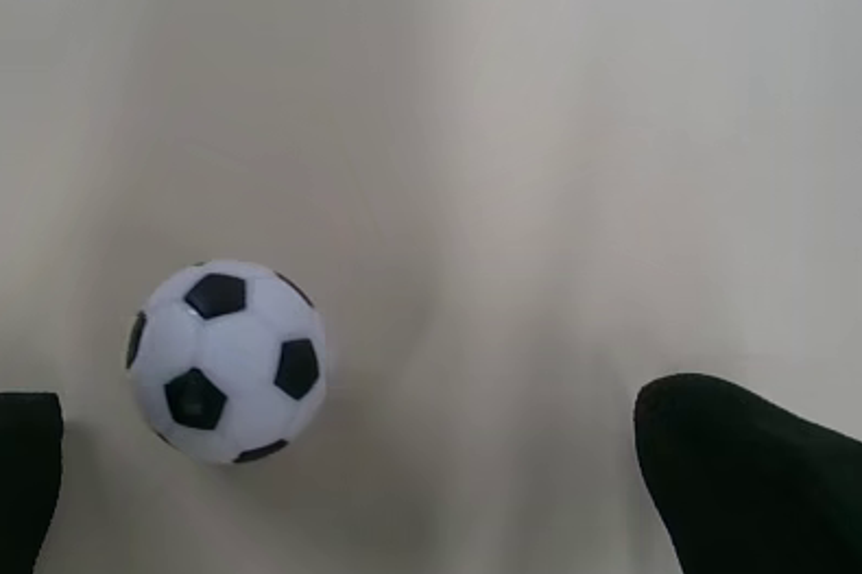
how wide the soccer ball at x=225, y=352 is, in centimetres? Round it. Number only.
2

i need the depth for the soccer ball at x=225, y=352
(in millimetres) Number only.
82

